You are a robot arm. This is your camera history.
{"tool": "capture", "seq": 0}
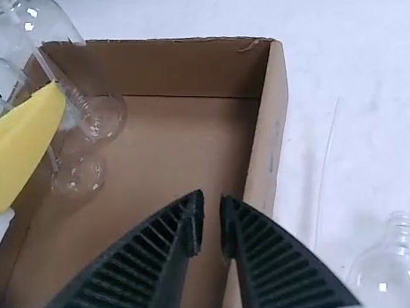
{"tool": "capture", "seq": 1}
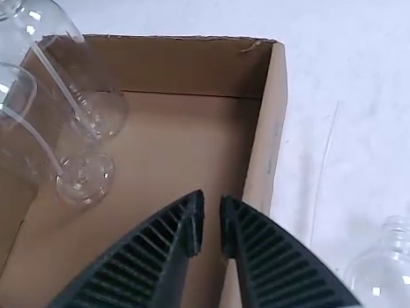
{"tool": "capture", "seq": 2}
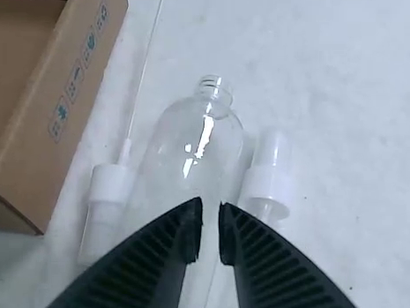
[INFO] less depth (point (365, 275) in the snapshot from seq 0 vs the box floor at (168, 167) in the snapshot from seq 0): Point (365, 275) in the snapshot from seq 0
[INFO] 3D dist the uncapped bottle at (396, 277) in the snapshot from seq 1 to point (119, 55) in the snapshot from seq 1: 236 mm
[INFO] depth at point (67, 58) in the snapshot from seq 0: 258 mm
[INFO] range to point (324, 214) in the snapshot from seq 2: 196 mm
